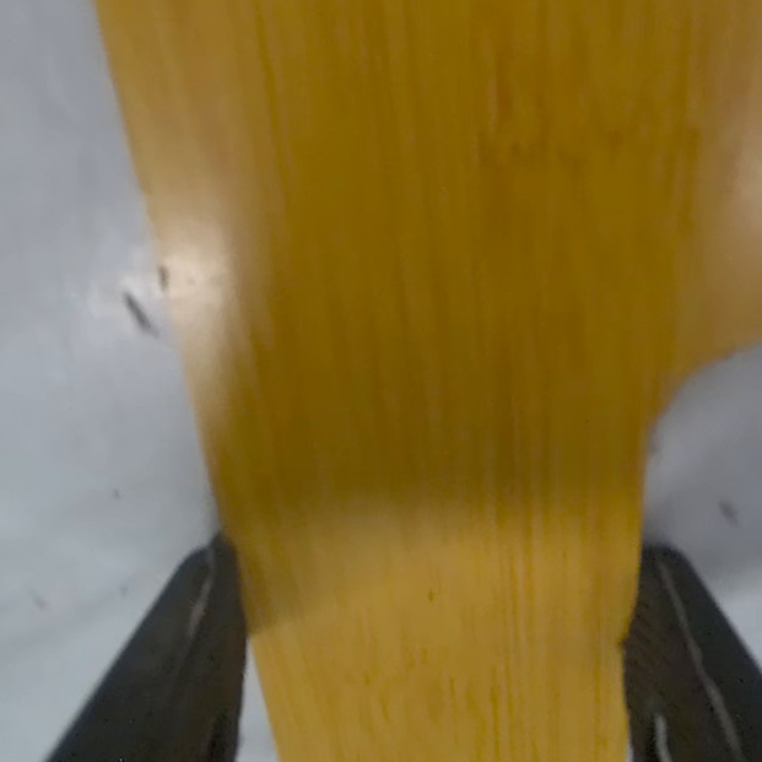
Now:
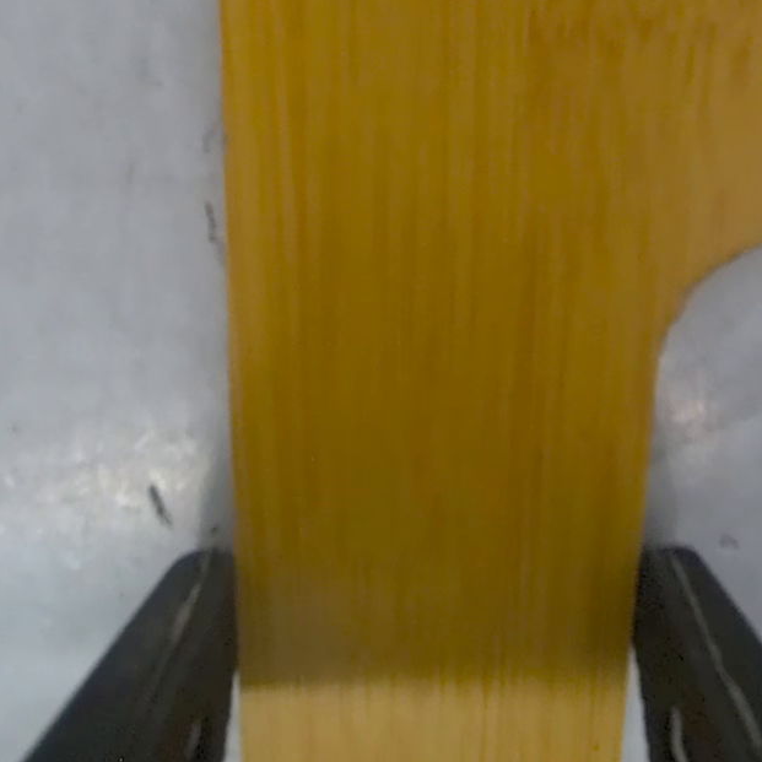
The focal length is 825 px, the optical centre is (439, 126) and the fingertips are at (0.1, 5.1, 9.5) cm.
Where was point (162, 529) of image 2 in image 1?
[147, 339]
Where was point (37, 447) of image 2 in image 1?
out of view
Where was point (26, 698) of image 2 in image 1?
[43, 506]
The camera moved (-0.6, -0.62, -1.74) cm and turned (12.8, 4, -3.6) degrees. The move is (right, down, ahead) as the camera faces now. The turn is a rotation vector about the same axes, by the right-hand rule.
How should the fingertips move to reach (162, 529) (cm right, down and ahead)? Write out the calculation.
In image 1: (147, 339)
Lens distortion: small
With the camera's turn undone = (147, 339) rotated by (-12.8, -4, 3.6) degrees = (30, 538)
Shift in x = 30 − 162 = -132 px
Pixels from centre = 30 − 439 = -409 px
Depth = (focal length × move right − pixels from centre × move ahead) ÷ shift = (825 × (-0.6) − (-409) × (-1.74)) ÷ (-132) = (-495 − 711.66) ÷ (-132) = -1206.66 ÷ (-132) = 9.1 cm
Right of the camera ≈ -3.1 cm
Down from the camera ≈ 4.2 cm
Offset = (right, down, depth) − fingertips = (-3.1, 4.2, 9.1) − (0.1, 5.1, 9.5) = (-3.2, -0.9, -0.4) cm
Is that point where the fingertips would close? maybe
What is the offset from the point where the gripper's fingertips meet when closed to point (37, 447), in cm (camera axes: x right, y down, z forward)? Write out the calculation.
In image 1: out of view, so can't triangulate
Depth ≈ 9.0 cm
Right of the camera ≈ -4.4 cm
Down from the camera ≈ 3.3 cm
Offset = (right, down, depth) − fingertips = (-4.4, 3.3, 9.0) − (0.1, 5.1, 9.5) = (-4.5, -1.8, -0.5) cm
Is that point where the fingertips would close? no
